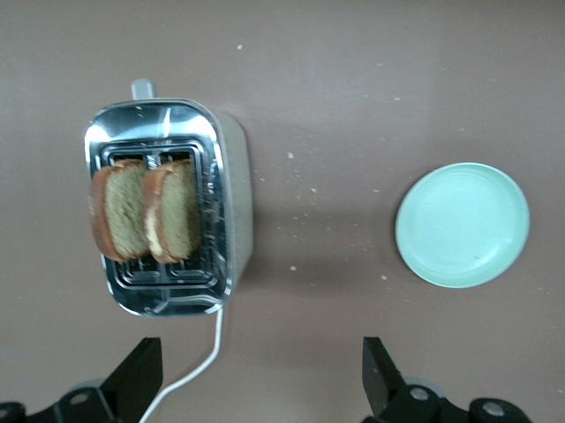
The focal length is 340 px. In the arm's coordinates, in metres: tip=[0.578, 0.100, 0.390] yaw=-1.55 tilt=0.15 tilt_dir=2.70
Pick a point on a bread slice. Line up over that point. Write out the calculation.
Bread slice: at (169, 185)
Going straight down, the gripper lands at: (295, 200)
Gap right in the picture ≈ -0.117 m
Gap up in the picture ≈ 0.053 m
Picture right, in the arm's axes = (cos(yaw), sin(yaw)) = (cos(-1.55), sin(-1.55)) = (0.021, -1.000)
Picture up, in the arm's axes = (-sin(yaw), cos(yaw)) = (1.000, 0.021)
Move = gap right · picture right + gap up · picture up = -0.117 · (0.021, -1.000) + 0.053 · (1.000, 0.021) = (0.051, 0.118) m
Target = tip + move = (0.578, 0.100) + (0.051, 0.118) = (0.629, 0.218) m
Distance to move = √(0.051² + 0.118²) = 0.129 m
Lined up before the move (within 0.02 m)? 0.129 ≥ 0.02, so no
